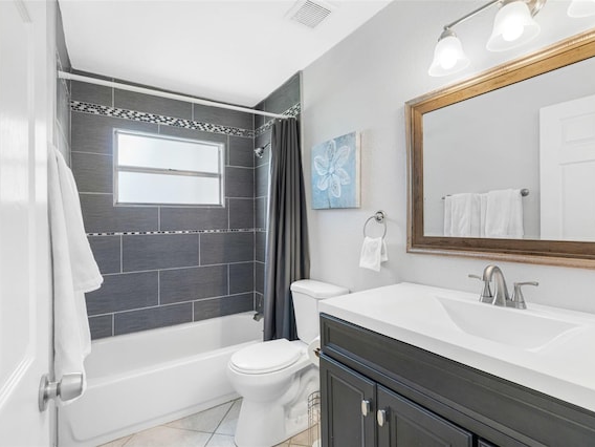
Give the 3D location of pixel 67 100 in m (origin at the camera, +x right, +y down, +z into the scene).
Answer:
(-1.64, -0.88, 2.22)

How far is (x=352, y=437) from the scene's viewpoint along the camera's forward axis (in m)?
1.13

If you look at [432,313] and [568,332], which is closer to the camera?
[568,332]

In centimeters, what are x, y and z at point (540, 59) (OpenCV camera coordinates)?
(87, -59, 112)

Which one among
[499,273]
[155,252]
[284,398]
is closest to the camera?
[499,273]

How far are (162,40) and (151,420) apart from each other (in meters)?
2.39

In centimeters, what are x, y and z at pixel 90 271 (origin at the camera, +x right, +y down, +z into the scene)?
(-84, 19, 127)

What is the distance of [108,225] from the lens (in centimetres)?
248

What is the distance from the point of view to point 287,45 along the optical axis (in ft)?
6.66

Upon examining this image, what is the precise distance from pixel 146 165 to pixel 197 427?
2.03 metres

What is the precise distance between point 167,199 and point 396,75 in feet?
6.86

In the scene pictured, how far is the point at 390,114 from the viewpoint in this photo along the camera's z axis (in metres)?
1.68

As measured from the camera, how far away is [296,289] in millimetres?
2092

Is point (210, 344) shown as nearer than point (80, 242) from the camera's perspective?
No

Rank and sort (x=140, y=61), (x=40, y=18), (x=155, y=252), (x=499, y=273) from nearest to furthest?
(x=40, y=18), (x=499, y=273), (x=140, y=61), (x=155, y=252)

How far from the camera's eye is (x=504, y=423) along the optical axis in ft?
2.40

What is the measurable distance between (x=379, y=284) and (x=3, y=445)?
61.3 inches

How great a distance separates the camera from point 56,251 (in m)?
1.05

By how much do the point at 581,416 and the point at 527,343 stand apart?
0.45 metres

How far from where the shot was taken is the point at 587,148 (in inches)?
40.1

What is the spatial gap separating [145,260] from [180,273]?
0.31 m

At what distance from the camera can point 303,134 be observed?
93.0 inches

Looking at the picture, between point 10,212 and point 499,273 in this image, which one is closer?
point 10,212
